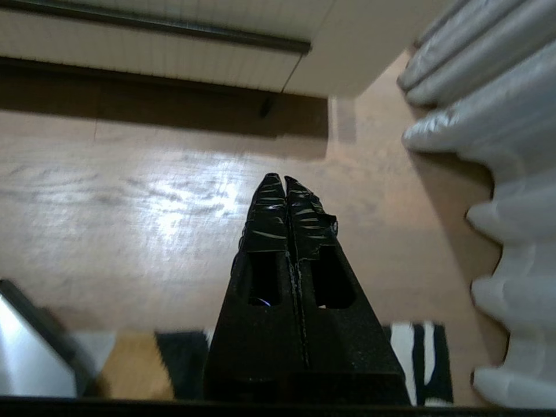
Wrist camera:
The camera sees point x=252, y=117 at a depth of 80.2 cm.
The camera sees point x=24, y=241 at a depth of 63.1 cm.
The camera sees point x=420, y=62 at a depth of 85.8 cm.
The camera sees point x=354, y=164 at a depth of 84.7 cm.
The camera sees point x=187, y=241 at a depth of 71.0 cm.
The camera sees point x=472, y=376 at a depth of 78.5 cm.
